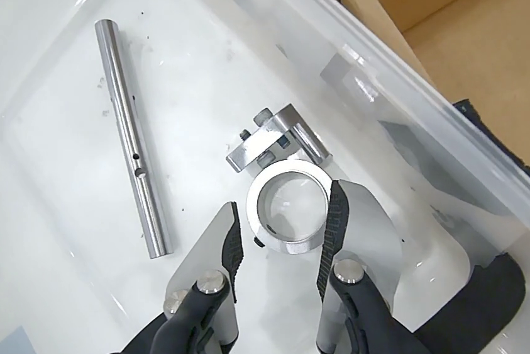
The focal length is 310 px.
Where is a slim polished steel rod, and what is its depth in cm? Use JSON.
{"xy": [132, 137], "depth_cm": 18.6}
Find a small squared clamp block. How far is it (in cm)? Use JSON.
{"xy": [275, 137], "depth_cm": 15.8}
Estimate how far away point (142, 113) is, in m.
0.19
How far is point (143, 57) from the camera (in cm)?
18.9
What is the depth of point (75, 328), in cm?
20.8
